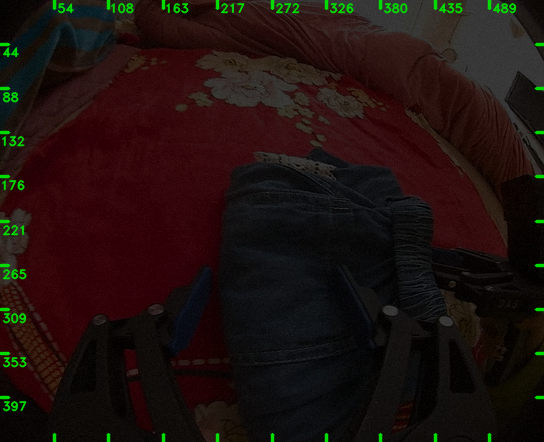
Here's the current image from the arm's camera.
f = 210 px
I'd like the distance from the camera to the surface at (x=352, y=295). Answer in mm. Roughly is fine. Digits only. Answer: 85
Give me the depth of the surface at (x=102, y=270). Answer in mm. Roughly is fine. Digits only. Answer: 109
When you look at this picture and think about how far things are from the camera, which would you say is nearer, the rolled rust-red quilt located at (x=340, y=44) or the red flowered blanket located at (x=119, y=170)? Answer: red flowered blanket
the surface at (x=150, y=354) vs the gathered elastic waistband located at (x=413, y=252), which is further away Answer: gathered elastic waistband located at (x=413, y=252)
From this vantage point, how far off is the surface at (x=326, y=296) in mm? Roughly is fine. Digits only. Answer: 105
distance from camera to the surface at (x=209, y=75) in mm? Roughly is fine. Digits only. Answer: 311
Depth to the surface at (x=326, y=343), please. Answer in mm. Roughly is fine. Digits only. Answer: 87
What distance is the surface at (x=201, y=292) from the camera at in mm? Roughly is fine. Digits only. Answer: 94
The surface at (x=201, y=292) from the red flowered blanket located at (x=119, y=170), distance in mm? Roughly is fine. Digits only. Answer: 159
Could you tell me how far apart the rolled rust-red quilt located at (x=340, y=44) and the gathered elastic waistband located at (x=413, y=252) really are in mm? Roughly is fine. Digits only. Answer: 578
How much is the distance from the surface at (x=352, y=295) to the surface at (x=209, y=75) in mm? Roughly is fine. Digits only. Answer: 403
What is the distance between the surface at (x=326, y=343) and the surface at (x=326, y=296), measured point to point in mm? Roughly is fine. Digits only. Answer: 27
